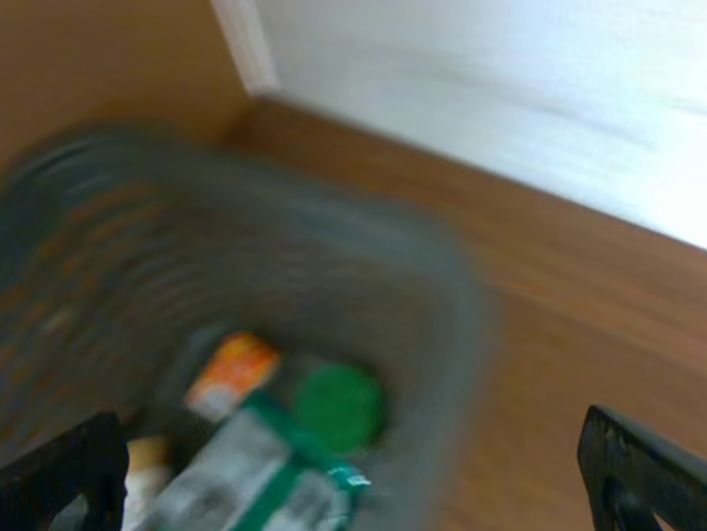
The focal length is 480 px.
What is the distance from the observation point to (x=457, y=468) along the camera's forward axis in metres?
0.463

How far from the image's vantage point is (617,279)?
0.545 m

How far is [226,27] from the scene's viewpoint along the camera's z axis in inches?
24.35

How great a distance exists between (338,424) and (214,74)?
0.486 m

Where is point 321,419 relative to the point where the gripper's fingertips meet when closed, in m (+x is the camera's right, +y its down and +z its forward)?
(-0.025, 0.089, 0.287)

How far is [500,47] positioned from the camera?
48.2 centimetres

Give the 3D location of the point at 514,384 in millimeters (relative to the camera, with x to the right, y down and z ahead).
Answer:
(169, 124, 497)

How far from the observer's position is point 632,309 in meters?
0.527

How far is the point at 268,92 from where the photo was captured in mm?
722

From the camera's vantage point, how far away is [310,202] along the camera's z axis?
27.7cm

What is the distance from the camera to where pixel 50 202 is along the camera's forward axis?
0.306 m

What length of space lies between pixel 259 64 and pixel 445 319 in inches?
22.80

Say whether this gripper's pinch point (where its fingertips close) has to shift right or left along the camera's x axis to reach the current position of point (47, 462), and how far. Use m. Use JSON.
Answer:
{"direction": "left", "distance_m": 0.046}

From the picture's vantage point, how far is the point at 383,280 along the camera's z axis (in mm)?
298

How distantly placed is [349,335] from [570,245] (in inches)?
12.62

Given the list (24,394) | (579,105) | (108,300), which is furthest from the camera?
(579,105)

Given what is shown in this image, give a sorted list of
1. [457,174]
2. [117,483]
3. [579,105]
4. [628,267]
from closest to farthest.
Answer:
[117,483] → [579,105] → [628,267] → [457,174]

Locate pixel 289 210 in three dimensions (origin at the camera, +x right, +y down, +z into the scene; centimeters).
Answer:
(-3.8, -3.3, 28.7)

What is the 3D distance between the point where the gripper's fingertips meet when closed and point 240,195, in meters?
0.224

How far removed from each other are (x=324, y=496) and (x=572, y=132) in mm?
445

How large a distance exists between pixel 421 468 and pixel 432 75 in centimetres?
46.7

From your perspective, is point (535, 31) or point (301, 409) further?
point (535, 31)

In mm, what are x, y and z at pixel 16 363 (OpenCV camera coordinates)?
(-227, 66, 321)

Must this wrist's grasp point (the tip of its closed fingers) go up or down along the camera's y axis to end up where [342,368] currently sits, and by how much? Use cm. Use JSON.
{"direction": "down", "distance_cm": 5.0}

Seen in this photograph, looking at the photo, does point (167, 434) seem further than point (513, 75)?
No

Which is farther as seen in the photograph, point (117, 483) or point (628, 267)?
point (628, 267)

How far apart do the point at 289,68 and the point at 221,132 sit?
0.132 m
